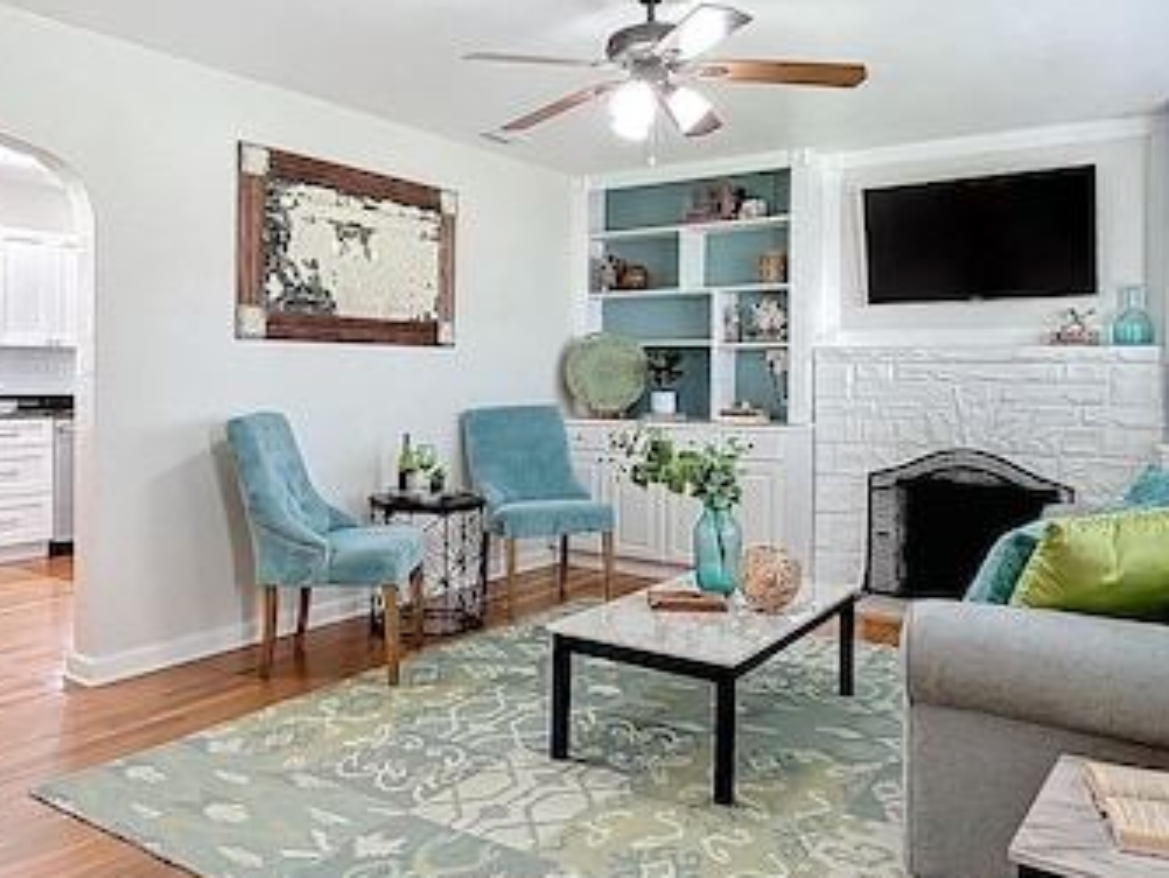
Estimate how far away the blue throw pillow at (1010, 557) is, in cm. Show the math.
Edges: (1036, 520), (994, 605)
Physical size ≈ 24.6 cm
Apparent size = √((1036 - 994)² + (605 - 520)²) = 95 px
Focal length ≈ 1030 px
Depth = focal length · physical size / apparent size = 1030 · 24.6 / 95 = 266.7 cm
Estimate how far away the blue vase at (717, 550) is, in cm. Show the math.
Edges: (719, 504), (719, 595)
Physical size ≈ 32.3 cm
Apparent size = 595 - 504 = 91 px
Depth = focal length · physical size / apparent size = 1030 · 32.3 / 91 = 365.6 cm
